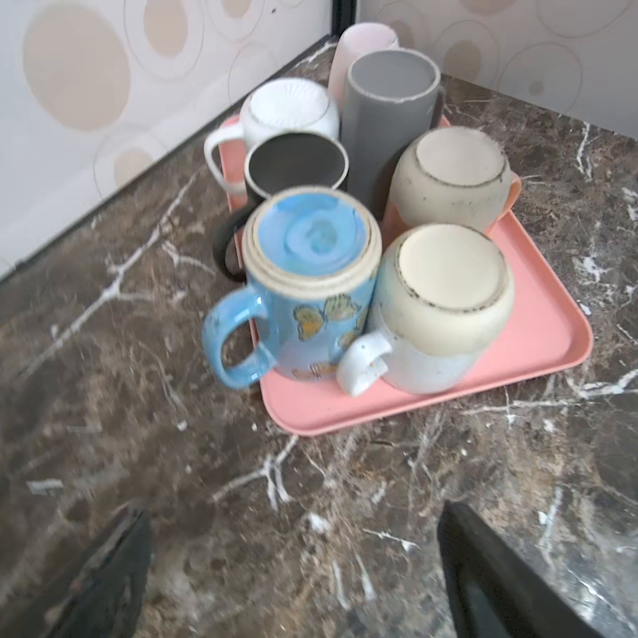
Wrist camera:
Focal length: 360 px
Sweeping the black mug at 299,158 away from the cream mug at 455,182 means moving it which way in the image, right or left?
left
If every pixel's x is replaced by image width minus x, does the cream mug at 455,182 then sit to the left or right of the black mug at 299,158?
left
